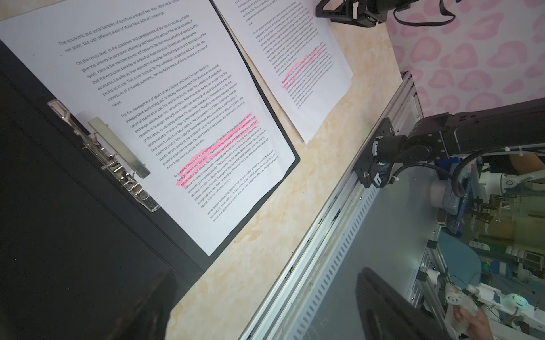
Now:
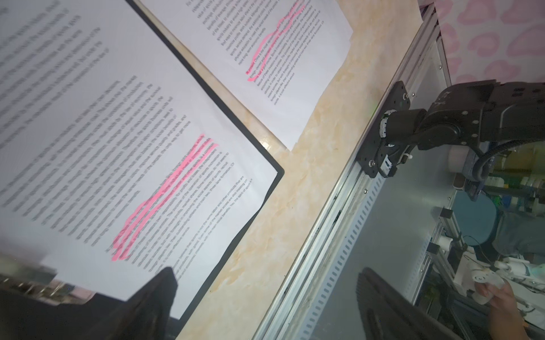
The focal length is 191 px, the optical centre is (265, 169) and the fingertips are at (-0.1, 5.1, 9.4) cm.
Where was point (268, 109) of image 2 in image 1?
[293, 110]
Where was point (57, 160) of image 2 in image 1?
[163, 103]
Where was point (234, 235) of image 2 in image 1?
[259, 198]
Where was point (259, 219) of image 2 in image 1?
[278, 192]
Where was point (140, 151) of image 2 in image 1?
[210, 112]
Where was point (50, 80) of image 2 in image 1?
[173, 55]
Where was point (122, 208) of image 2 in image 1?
[191, 148]
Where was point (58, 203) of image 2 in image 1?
[155, 130]
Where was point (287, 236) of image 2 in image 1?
[297, 216]
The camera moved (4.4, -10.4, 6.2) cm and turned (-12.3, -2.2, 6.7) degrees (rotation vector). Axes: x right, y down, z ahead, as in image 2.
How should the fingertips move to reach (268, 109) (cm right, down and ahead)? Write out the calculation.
Match in image 1: (293, 110)
Lens distortion: small
Corrected for the turn = (293, 110) rotated by (12.3, 2.2, -6.7) degrees = (293, 57)
Parallax in y = 57 - 109 = -52 px
Pixels from centre = 57 - 169 = -112 px
Depth = (focal length * move down - pixels from centre * move ahead) / parallax = (191 * (-10.4) - (-112) * 6.2) / (-52) = (-1986.4 - (-694.4)) / (-52) = -1292 / (-52) = 24.8 cm
Right of the camera ≈ 0.3 cm
Down from the camera ≈ -7.2 cm
Offset = (right, down, depth) - fingertips = (0.3, -7.2, 24.8) - (-0.1, 5.1, 9.4) = (0.4, -12.3, 15.4) cm
If I closed now, would that point be between the fingertips? no
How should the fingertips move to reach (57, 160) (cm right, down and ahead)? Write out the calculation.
Match in image 1: (163, 103)
Lens distortion: small
Corrected for the turn = (163, 103) rotated by (12.3, 2.2, -6.7) degrees = (153, 68)
Parallax in x = 153 - 57 = 96 px
Pixels from centre = 153 - 265 = -112 px
Depth = (focal length * move right - pixels from centre * move ahead) / parallax = (191 * 4.4 - (-112) * 6.2) / 96 = (840.4 - (-694.4)) / 96 = 1534.8 / 96 = 16.0 cm
Right of the camera = (x - centre x) * depth / focal length = (57 - 265) * 16.0 / 191 = -17.4 cm
Down from the camera = (y - centre y) * depth / focal length = (160 - 169) * 16.0 / 191 = -0.8 cm
Offset = (right, down, depth) - fingertips = (-17.4, -0.8, 16.0) - (-0.1, 5.1, 9.4) = (-17.3, -5.9, 6.6) cm
If I closed now, would that point be between the fingertips? no
